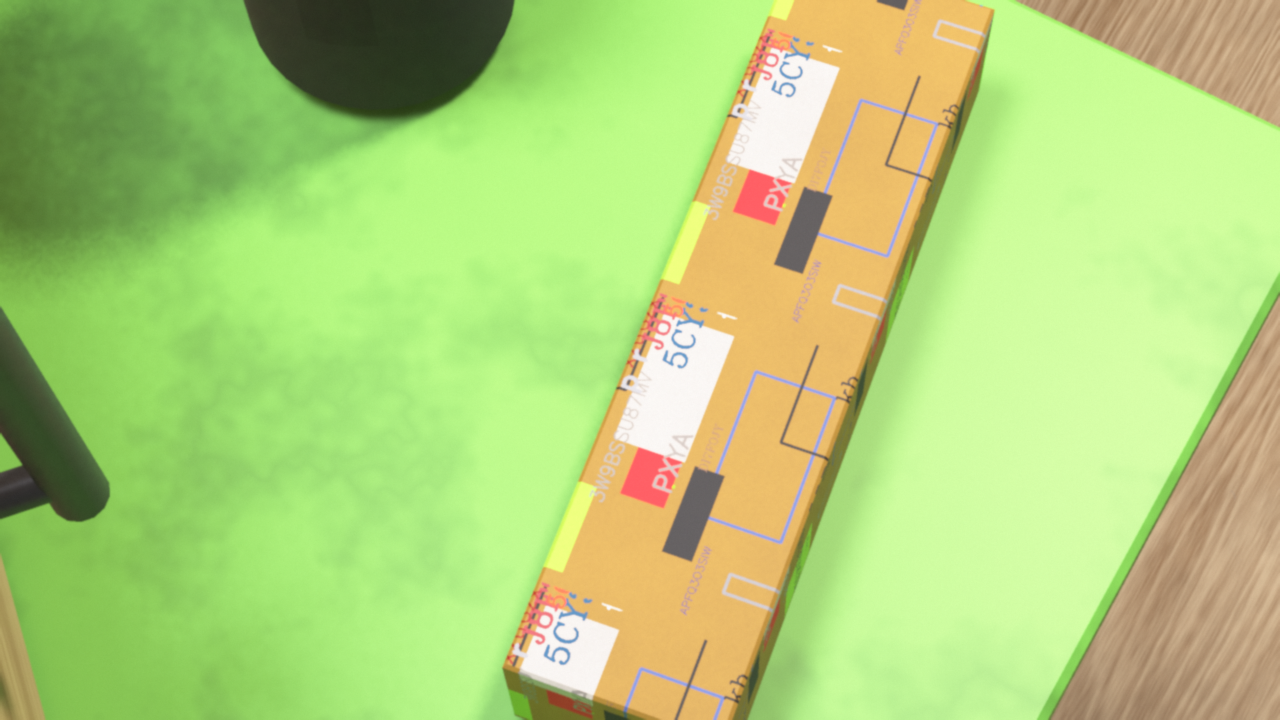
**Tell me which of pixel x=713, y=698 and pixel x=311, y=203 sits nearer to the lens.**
Pixel x=713, y=698

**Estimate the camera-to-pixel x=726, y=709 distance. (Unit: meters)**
About 0.502 m

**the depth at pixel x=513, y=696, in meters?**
About 0.525 m

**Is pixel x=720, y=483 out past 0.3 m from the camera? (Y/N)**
Y

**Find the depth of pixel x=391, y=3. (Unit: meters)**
About 0.549 m

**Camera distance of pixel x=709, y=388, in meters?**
About 0.528 m

